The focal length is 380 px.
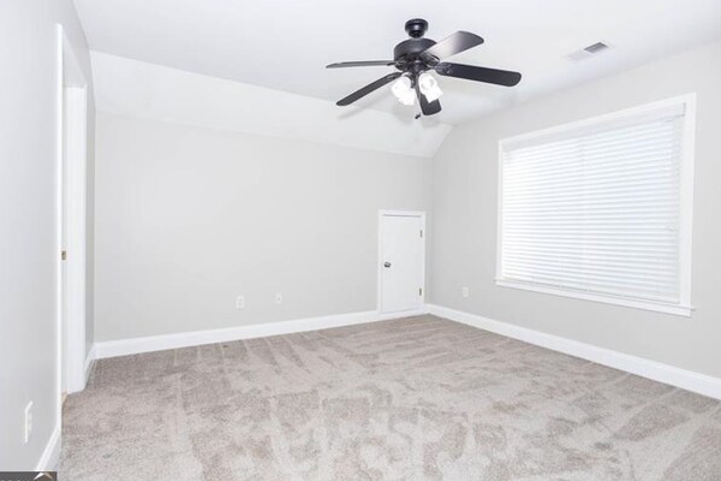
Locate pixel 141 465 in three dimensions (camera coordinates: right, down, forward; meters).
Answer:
(-1.18, 1.21, 2.07)

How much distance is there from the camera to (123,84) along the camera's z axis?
3.58m

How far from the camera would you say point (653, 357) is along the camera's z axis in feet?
10.9

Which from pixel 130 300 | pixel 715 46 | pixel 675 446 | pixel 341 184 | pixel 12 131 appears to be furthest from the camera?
pixel 341 184

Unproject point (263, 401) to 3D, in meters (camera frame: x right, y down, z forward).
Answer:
(-0.72, 1.20, 2.85)

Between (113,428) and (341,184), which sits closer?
(113,428)

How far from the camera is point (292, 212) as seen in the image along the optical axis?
4807 mm

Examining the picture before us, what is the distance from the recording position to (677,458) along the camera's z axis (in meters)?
2.15

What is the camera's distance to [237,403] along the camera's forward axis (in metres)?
2.82

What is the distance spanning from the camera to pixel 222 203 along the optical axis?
4.37 metres

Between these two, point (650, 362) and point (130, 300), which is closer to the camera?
point (650, 362)

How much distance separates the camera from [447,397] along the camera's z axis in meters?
2.92

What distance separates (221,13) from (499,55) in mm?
2229

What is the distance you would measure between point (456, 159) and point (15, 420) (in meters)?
5.08

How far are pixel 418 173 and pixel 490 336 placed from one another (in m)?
2.56

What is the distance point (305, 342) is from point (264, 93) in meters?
2.78

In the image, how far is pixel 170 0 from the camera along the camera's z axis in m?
2.54

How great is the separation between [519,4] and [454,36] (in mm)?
896

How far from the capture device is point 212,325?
14.2 feet

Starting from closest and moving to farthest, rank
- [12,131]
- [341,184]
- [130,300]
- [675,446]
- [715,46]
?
[12,131], [675,446], [715,46], [130,300], [341,184]

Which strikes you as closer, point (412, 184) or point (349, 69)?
point (349, 69)

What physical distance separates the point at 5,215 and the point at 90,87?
2.47 meters

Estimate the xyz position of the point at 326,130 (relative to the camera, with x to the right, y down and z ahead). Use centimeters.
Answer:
(-43, -139, 482)
